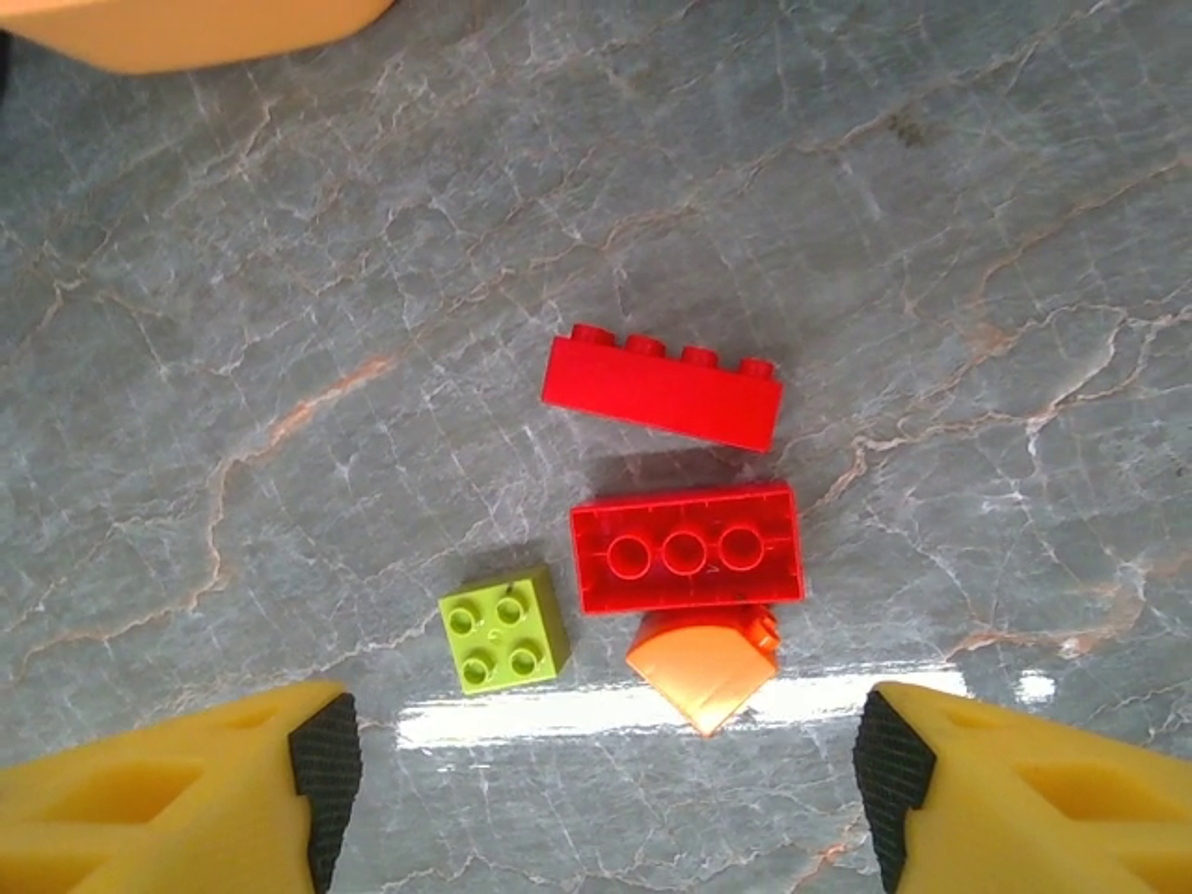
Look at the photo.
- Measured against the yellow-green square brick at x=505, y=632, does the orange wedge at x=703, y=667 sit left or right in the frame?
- Right.
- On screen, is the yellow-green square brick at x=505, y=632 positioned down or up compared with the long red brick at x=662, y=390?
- Down.
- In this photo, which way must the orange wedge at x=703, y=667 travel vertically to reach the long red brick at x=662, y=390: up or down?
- Up.
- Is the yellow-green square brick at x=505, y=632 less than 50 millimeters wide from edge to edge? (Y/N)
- Y.
